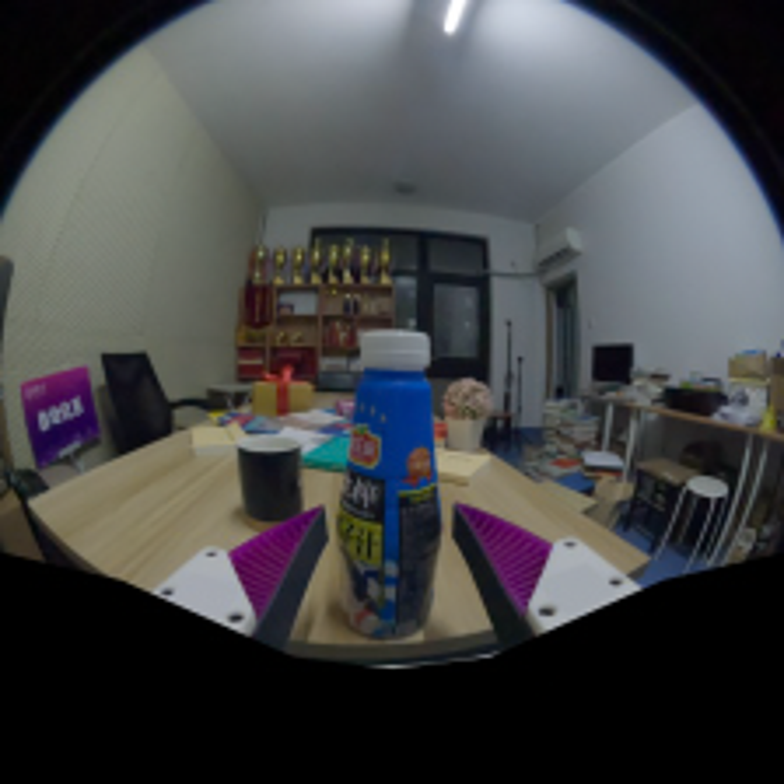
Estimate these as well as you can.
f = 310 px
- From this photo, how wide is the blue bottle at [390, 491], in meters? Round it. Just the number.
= 0.05
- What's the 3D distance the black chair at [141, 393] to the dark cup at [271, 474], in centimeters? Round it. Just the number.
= 166
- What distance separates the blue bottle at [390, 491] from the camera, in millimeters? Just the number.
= 152
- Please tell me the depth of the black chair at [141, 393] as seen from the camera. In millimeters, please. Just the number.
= 1307
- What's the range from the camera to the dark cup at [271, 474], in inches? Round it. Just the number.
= 12
